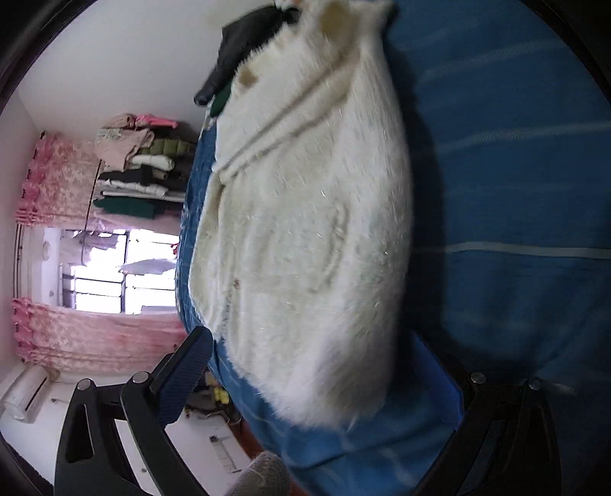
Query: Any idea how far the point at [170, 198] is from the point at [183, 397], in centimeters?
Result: It's about 186.5 cm.
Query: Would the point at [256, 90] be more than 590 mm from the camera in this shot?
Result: nope
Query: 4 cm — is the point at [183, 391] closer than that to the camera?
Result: nope
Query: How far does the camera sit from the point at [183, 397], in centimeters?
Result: Its depth is about 7.1 cm.
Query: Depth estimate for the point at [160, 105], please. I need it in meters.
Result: Around 1.233 m.
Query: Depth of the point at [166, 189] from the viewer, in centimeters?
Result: The point at [166, 189] sits about 149.8 cm away.
